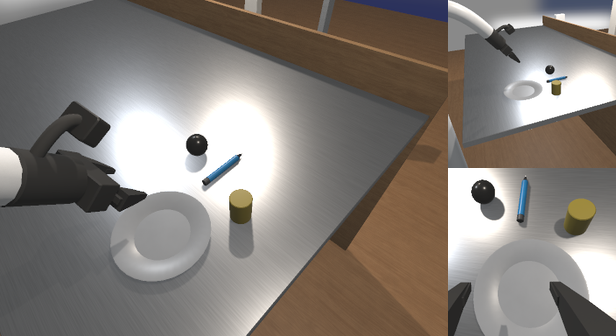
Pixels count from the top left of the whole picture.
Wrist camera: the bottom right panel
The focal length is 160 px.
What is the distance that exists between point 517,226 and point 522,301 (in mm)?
165

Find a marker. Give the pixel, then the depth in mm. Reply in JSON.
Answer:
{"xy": [522, 200], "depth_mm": 376}

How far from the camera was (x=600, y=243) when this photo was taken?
0.349 meters

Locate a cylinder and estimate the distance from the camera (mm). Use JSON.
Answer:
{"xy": [579, 216], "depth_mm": 299}

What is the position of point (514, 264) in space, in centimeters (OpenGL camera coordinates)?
(-3.9, -2.6, -33.5)

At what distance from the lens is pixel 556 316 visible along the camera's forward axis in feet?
0.983

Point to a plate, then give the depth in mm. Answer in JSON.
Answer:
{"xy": [525, 298], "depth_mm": 312}

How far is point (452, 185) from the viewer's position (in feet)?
1.403

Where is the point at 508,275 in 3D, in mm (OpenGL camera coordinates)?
(-50, -48, -327)

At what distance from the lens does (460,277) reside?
33.3cm

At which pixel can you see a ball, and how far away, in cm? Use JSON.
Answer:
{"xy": [482, 192], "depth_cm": 34.8}

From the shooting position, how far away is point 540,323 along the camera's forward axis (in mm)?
297

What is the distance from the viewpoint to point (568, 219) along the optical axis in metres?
0.322

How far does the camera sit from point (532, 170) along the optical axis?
1.416ft

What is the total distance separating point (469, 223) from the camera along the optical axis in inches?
14.92

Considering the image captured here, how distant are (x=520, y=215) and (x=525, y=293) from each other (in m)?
0.170
